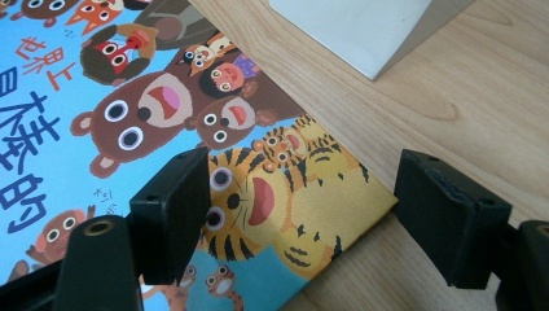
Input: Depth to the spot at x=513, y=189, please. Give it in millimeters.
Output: About 106mm from the camera.
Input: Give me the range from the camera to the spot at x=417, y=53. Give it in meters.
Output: That's 0.137m.
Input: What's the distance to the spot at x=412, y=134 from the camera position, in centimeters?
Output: Its depth is about 12.0cm.
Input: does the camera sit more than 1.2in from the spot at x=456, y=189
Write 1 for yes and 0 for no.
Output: 1
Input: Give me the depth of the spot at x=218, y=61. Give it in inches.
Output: 5.4in or so.
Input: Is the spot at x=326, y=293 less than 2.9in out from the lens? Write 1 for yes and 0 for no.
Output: 0
